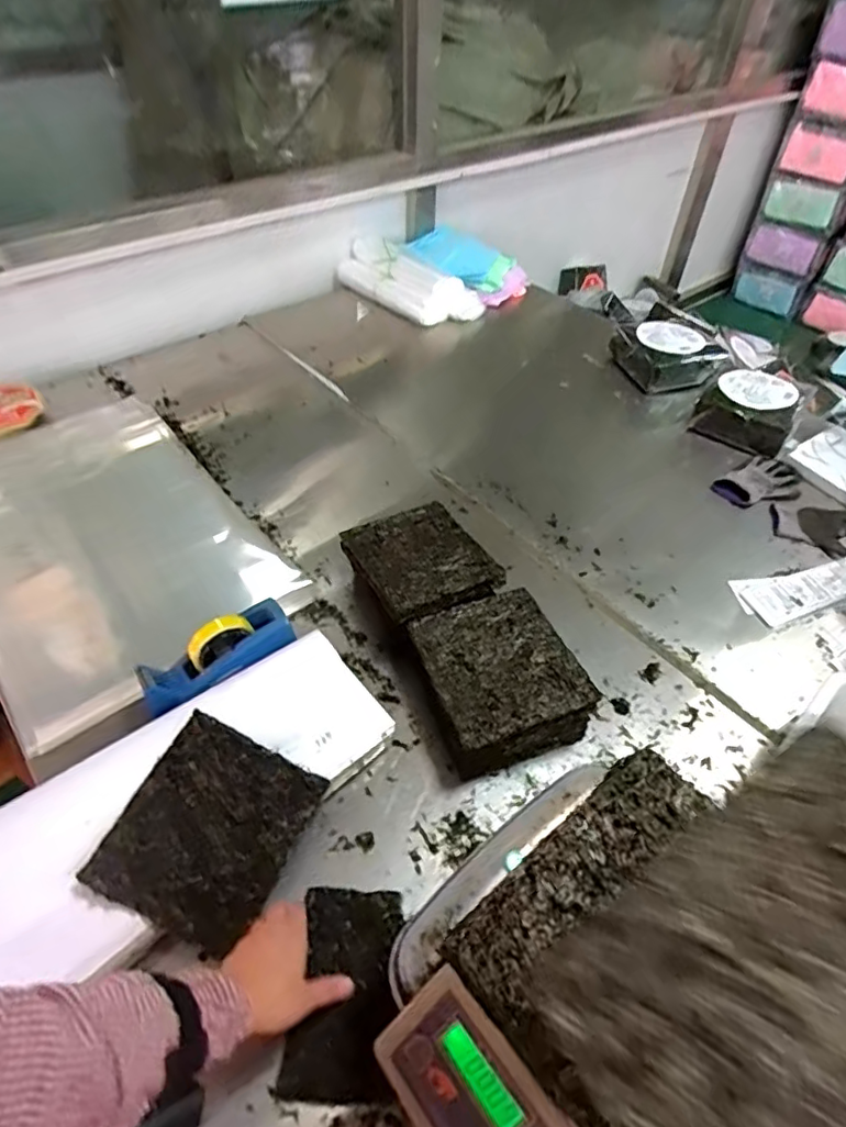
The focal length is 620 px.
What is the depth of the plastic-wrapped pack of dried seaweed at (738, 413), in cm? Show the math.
Edge pixels: (702, 393), (793, 426)
True span ≈ 19.9 cm
Apparent span = √((793 - 702)² + (426 - 393)²) = 97 px
Distance = focal length · true span / apparent span = 620 · 19.9 / 97 = 127.2 cm
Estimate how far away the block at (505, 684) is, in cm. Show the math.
Edge pixels: (480, 598), (538, 756)
True span ≈ 22.3 cm
Apparent span = √((538 - 480)² + (756 - 598)²) = 168 px
Distance = focal length · true span / apparent span = 620 · 22.3 / 168 = 82.3 cm
